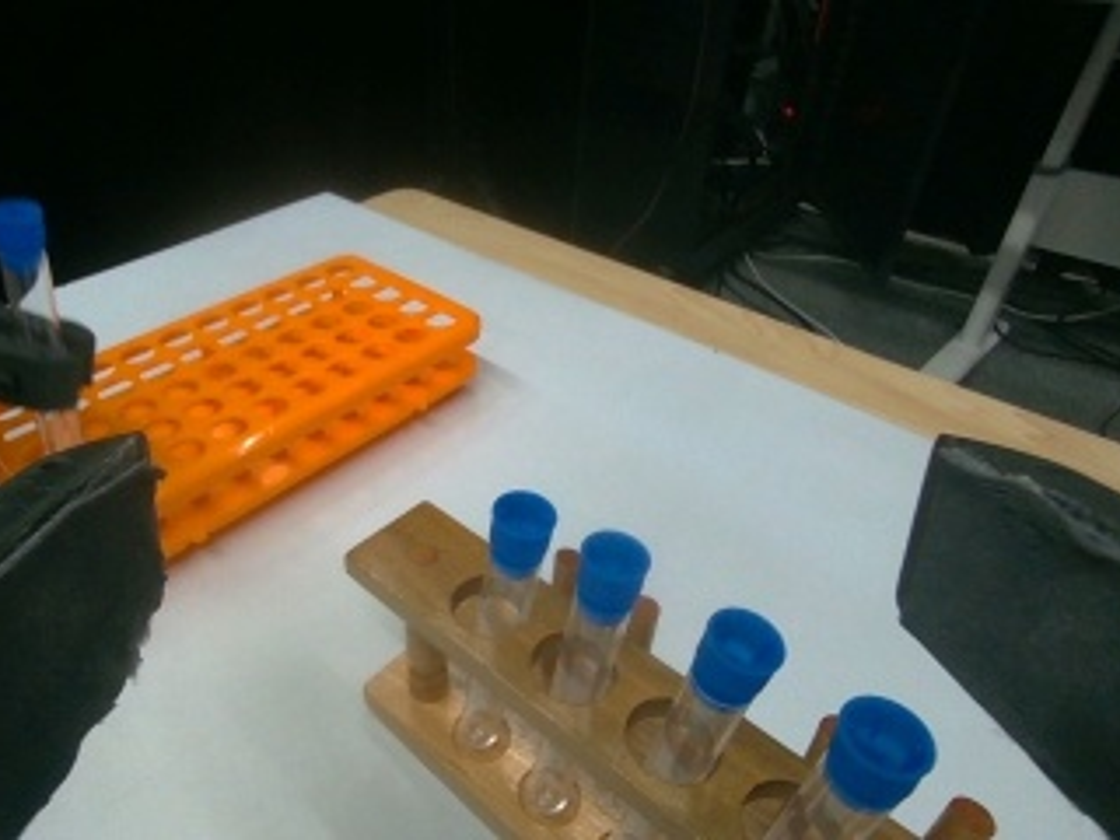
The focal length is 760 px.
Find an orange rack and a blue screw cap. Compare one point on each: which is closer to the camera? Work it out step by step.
Orange rack: pixel (278, 376), depth: about 38.6 cm
Blue screw cap: pixel (519, 533), depth: about 18.6 cm
Compare the depths: 18.6 < 38.6
Closer: blue screw cap
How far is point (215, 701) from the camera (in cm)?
29.0
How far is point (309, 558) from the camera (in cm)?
34.7
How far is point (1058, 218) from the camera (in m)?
1.40
